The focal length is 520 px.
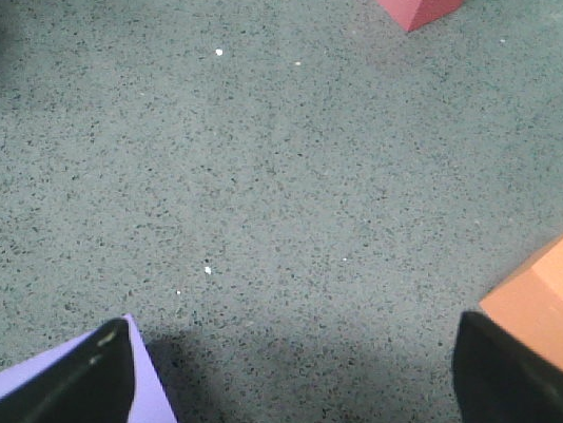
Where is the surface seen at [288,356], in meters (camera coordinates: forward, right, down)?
(0.288, 0.004, 0.080)

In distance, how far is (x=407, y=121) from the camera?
14.82 inches

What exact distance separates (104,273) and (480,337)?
24.2cm

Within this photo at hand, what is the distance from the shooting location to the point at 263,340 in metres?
0.29

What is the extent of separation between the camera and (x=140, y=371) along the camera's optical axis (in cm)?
21.7

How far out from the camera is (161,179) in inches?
12.89

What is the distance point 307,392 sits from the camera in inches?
11.06

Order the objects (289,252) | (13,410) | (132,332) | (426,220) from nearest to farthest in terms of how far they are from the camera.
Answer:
(13,410) → (132,332) → (289,252) → (426,220)

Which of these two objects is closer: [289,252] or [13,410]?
[13,410]

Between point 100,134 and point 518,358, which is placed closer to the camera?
point 518,358

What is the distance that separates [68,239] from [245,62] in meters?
0.17

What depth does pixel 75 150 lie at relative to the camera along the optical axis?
32.9 centimetres

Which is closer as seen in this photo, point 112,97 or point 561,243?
point 561,243

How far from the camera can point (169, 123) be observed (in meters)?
0.35

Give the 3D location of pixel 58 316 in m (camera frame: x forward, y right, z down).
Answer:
(0.282, -0.119, 0.056)

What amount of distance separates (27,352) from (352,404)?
172 mm

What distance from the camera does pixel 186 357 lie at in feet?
0.92

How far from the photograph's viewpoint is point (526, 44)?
43.1 cm

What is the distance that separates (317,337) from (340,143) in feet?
0.45

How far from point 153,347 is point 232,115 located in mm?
162

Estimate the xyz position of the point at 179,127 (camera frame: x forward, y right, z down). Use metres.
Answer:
(0.347, -0.067, -0.056)

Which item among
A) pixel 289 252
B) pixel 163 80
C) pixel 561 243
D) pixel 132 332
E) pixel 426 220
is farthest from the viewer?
pixel 163 80

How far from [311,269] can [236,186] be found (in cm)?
7.2
